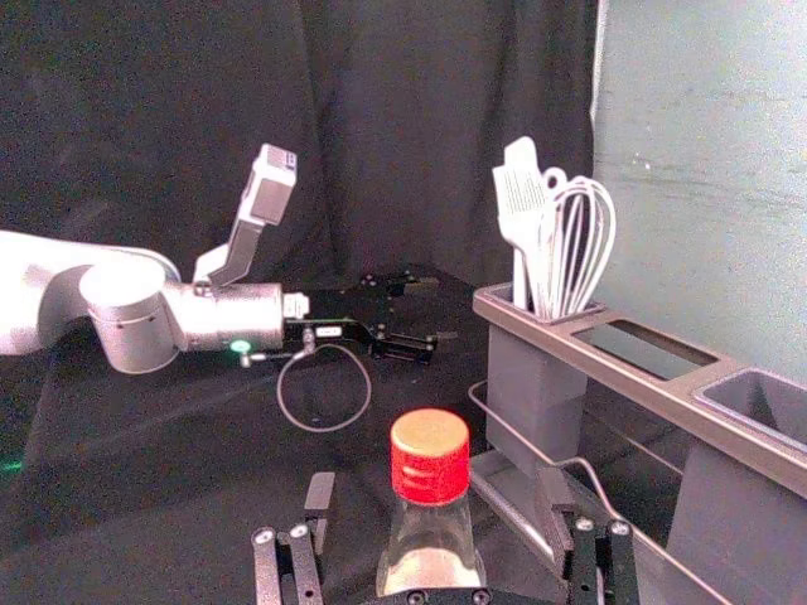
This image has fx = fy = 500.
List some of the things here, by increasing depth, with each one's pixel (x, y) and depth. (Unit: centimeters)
1. glass bottle with red cap: [431, 543]; 18.2 cm
2. gray utensil holder: [744, 532]; 21.1 cm
3. gray utensil holder: [536, 392]; 32.0 cm
4. white slotted spatula: [520, 155]; 34.3 cm

